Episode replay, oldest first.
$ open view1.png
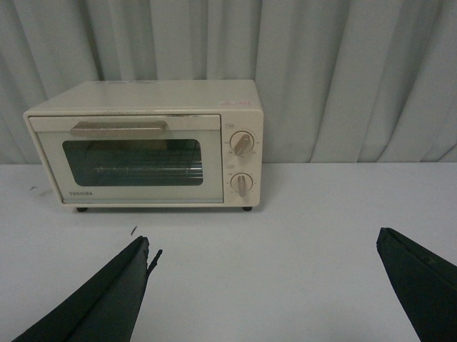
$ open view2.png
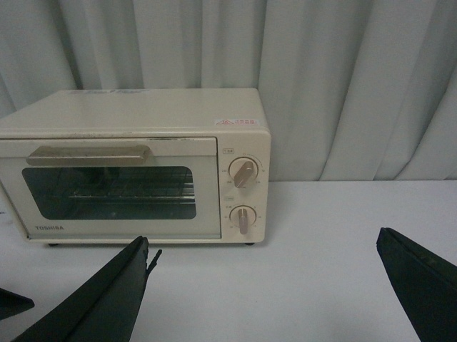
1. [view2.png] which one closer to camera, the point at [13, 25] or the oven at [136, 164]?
the oven at [136, 164]
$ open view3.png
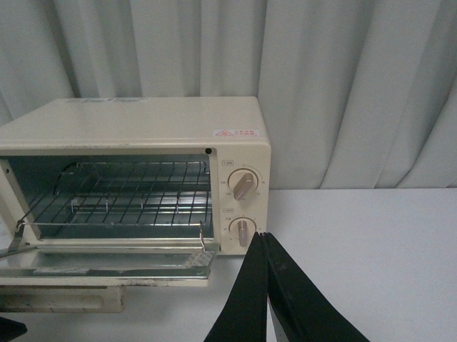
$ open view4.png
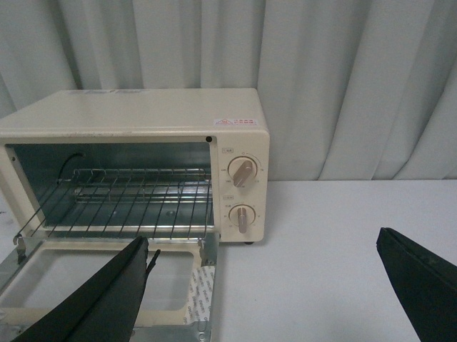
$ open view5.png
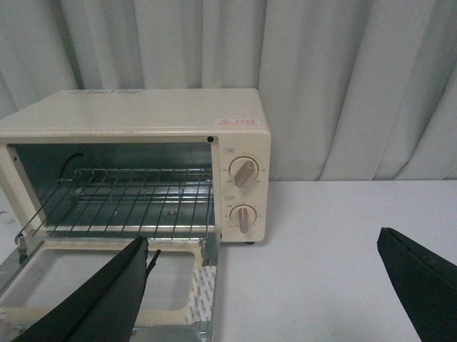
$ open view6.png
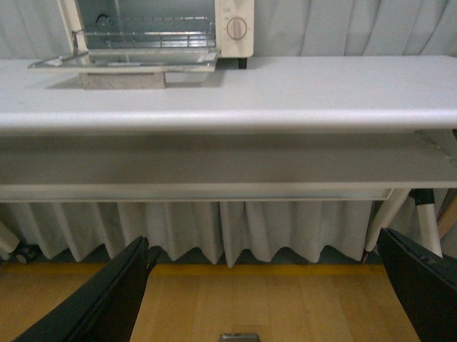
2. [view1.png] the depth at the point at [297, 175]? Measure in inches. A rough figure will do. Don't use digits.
twenty-six inches
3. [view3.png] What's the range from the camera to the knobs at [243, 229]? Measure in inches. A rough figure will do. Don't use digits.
fifteen inches
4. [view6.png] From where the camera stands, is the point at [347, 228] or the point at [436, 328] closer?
the point at [436, 328]
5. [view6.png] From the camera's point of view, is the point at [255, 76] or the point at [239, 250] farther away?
the point at [239, 250]
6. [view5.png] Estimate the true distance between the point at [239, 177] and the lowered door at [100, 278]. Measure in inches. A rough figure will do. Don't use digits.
eleven inches
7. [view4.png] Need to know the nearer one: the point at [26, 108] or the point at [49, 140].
the point at [49, 140]
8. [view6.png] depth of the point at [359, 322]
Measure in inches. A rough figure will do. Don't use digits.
thirty-three inches
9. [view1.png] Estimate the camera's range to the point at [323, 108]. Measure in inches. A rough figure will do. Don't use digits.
twenty-three inches
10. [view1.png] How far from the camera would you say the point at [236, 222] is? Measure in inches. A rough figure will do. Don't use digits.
twenty inches
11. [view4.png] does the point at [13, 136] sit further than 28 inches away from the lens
no
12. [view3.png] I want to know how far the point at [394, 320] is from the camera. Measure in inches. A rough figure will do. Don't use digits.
fourteen inches
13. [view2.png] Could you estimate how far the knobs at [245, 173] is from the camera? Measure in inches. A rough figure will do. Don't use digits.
fourteen inches
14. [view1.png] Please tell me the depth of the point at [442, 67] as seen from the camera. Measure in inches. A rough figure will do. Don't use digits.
twenty-one inches
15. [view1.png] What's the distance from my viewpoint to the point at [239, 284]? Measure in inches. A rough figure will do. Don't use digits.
fifteen inches
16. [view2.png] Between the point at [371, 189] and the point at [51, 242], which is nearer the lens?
the point at [51, 242]
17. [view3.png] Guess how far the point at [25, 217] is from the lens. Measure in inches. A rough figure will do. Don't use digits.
fifteen inches
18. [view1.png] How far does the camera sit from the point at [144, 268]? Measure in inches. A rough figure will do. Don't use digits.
four inches
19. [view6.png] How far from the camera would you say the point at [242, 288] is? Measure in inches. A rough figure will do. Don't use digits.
thirty-six inches
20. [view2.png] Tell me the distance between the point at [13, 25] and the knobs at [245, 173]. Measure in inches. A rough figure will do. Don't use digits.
seventeen inches
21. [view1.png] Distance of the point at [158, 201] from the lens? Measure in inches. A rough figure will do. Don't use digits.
nineteen inches
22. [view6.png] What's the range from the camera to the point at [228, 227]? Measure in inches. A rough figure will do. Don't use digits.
thirty-five inches
